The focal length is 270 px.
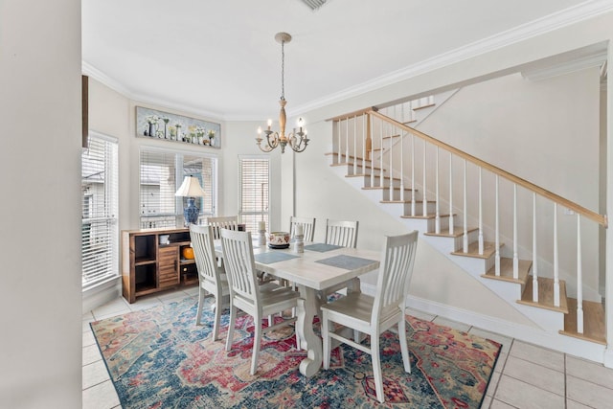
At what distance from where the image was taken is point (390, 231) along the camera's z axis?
11.1ft

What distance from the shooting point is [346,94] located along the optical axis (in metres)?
3.74

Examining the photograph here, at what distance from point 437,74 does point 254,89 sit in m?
2.28

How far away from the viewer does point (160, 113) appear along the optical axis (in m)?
4.14

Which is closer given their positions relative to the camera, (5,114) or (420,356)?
(5,114)

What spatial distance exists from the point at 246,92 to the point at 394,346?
3568mm

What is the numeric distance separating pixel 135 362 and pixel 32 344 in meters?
1.91

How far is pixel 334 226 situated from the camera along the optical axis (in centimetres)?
323

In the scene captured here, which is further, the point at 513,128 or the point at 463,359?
the point at 513,128

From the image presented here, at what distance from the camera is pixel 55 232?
684mm

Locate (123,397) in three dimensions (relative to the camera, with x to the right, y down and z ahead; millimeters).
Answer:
(-1198, 1258, 1770)

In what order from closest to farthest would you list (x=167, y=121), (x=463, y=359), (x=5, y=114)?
(x=5, y=114) → (x=463, y=359) → (x=167, y=121)

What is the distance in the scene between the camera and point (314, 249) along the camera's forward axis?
107 inches

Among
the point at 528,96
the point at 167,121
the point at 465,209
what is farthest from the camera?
the point at 167,121

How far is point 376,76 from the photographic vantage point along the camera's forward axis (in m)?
3.29

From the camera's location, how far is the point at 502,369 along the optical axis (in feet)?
6.72

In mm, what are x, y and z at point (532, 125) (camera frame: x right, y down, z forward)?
(2795, -973, 3355)

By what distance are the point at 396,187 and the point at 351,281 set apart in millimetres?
1681

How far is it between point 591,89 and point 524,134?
707mm

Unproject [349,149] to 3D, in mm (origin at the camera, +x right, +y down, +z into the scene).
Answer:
(693, -888, 4406)

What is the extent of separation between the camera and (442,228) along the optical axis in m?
3.37

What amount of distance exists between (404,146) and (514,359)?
306 cm

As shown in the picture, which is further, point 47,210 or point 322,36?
point 322,36
